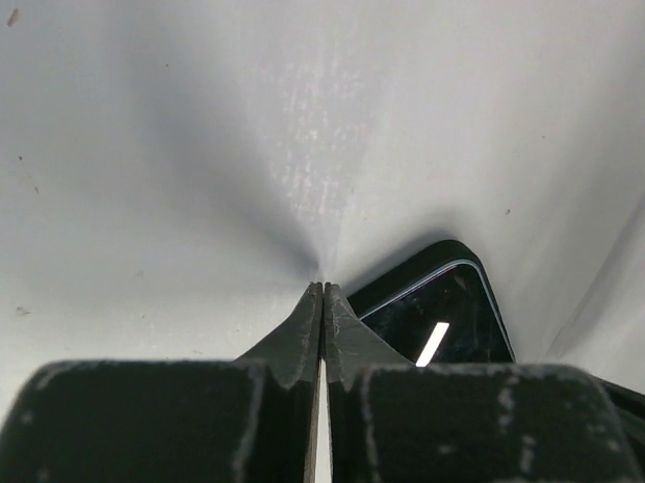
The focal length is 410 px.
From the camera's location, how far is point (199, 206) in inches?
4.95

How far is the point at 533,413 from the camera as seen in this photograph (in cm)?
3.1

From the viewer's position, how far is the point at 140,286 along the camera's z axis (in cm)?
13.3

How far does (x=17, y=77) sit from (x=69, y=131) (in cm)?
1.5

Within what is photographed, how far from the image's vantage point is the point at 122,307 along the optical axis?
13.5 centimetres

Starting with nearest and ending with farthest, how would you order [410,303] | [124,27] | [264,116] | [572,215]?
[124,27], [264,116], [410,303], [572,215]

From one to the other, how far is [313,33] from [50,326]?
12.2 centimetres

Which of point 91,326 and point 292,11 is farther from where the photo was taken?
point 91,326

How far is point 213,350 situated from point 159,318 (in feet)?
0.09

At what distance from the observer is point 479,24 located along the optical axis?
125 millimetres

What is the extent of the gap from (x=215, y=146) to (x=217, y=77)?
1.9cm

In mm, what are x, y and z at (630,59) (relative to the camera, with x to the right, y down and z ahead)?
(117, -69, 151)

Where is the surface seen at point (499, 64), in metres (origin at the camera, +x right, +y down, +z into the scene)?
(0.060, -0.060, 0.134)

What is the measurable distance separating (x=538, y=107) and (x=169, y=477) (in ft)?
0.54

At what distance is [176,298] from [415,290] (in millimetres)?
88

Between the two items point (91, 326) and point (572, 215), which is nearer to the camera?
point (91, 326)

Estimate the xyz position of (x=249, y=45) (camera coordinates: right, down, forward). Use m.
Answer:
(-0.020, -0.053, 0.108)

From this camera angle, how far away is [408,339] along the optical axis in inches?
6.70

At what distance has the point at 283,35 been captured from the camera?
0.358ft

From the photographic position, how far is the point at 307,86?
0.12m

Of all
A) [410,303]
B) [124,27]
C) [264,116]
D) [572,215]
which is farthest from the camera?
[572,215]

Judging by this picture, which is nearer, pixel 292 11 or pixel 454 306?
pixel 292 11

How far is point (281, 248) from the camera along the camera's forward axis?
0.469 feet
